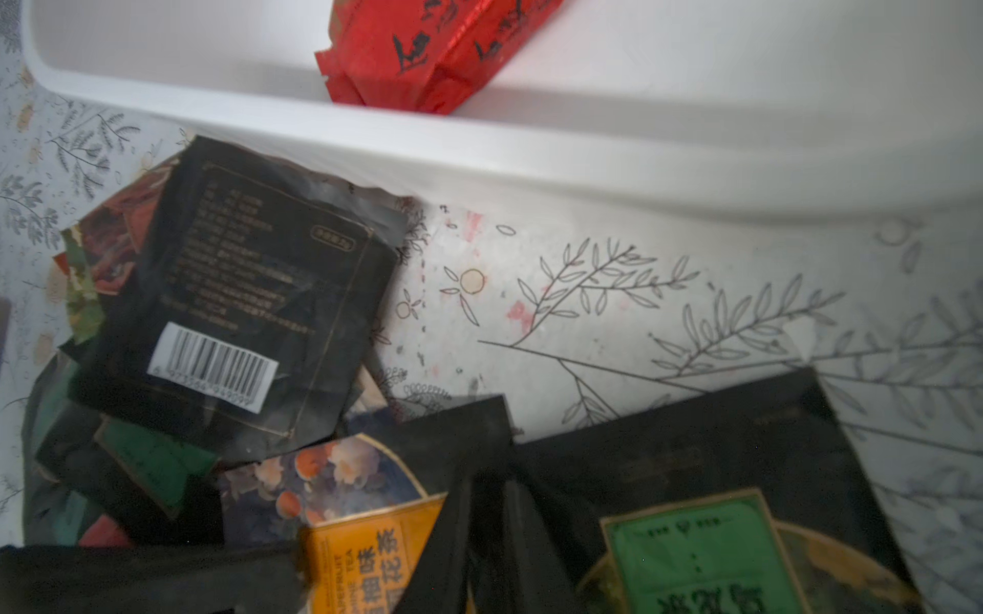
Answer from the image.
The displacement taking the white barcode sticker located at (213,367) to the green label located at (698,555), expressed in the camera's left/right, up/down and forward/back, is 5.3 inches to the right, 1.5 inches down and 1.0 inches back.
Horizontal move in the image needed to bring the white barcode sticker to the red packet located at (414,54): right.
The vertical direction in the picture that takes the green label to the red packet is up.
